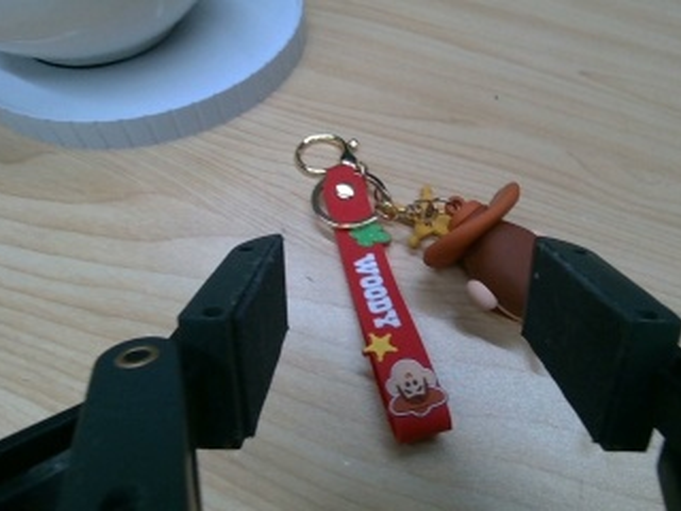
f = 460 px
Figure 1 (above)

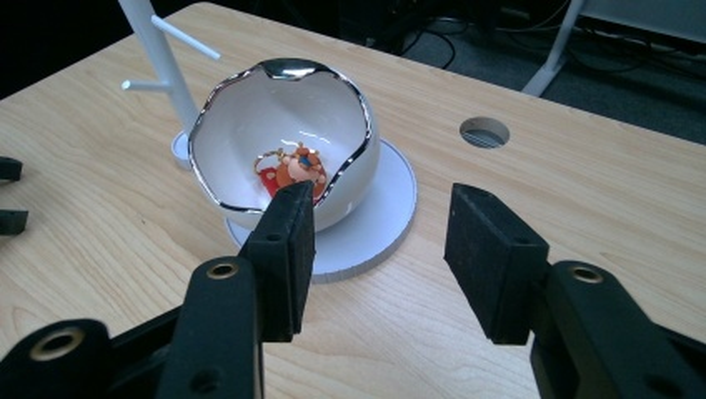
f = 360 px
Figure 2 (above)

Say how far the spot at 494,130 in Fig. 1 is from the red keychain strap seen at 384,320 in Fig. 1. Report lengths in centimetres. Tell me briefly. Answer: It comes to 11.4 cm.
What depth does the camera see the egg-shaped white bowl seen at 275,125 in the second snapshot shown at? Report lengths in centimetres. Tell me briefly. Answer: That's 31.3 cm.
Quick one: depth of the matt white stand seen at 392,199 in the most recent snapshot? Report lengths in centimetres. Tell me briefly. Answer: It's roughly 30.4 cm from the lens.
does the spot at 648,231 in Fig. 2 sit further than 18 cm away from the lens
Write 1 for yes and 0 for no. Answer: 1
